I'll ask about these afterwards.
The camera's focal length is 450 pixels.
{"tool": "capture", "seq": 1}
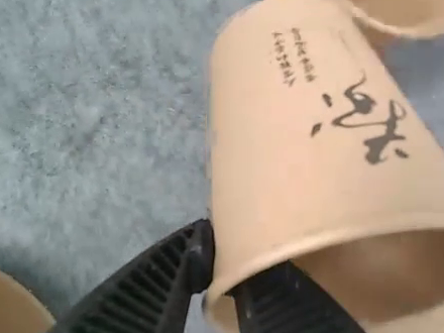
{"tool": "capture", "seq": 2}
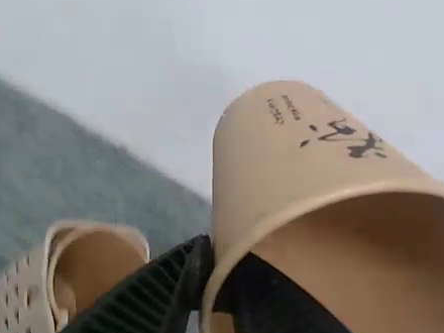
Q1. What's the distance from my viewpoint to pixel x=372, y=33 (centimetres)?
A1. approximately 47.9 cm

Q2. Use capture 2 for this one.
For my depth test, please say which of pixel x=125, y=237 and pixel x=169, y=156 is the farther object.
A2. pixel x=169, y=156

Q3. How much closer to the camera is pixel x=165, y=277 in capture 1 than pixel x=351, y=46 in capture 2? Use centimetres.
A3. 38.4 cm

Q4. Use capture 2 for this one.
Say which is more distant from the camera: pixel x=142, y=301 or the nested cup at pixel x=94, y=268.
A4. the nested cup at pixel x=94, y=268

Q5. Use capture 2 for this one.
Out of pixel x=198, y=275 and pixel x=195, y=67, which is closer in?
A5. pixel x=198, y=275

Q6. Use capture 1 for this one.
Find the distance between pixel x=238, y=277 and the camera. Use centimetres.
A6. approximately 10.6 cm

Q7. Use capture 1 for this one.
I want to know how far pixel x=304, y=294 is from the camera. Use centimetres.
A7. approximately 10.2 cm

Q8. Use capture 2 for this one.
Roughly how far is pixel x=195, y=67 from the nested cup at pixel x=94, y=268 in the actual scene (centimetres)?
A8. approximately 27.5 cm

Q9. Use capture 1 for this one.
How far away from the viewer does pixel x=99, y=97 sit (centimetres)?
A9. approximately 22.3 cm

